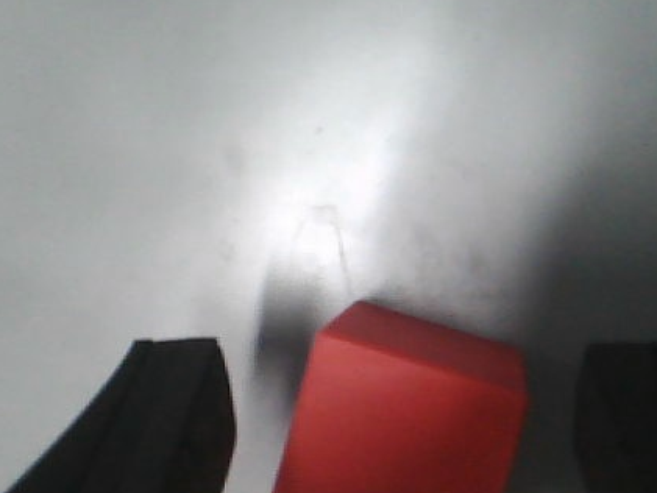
Say the depth of point (476,83). Use cm. A rough figure will do.
=> 16 centimetres
distance from camera to point (350,113) (cm)? A rough figure will do.
=> 17 centimetres
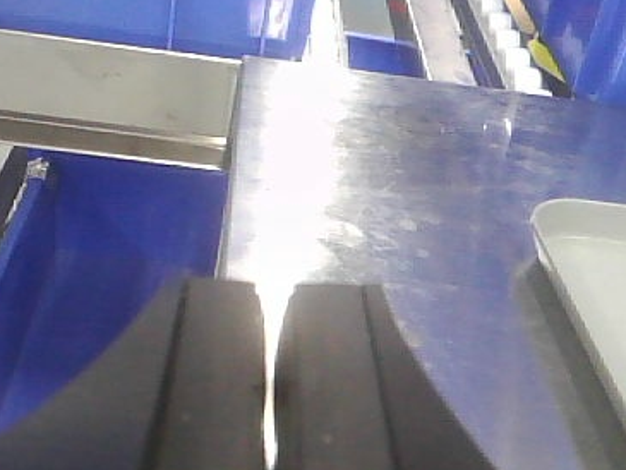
Say the depth of point (484,76). Use cm. A rough figure will do.
=> 65 centimetres
distance from camera to point (544,211) (cm)? A rough figure will do.
=> 42 centimetres
